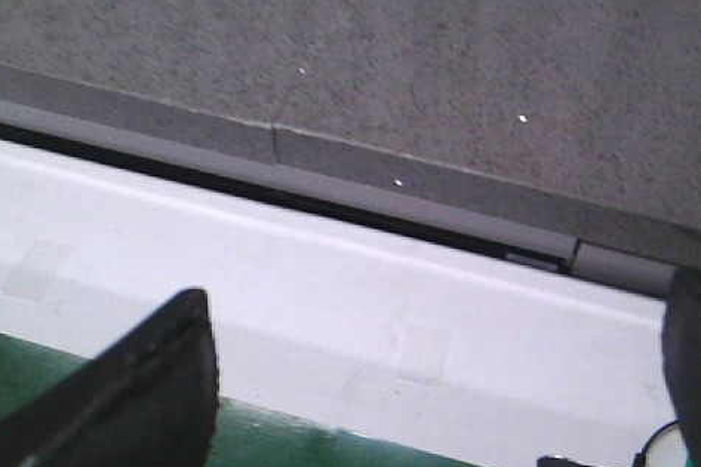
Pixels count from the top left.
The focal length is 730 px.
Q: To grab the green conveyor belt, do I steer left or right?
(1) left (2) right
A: 1
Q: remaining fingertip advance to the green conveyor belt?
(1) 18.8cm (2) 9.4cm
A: 1
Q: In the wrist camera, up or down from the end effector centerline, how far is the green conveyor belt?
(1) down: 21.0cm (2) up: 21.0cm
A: 1
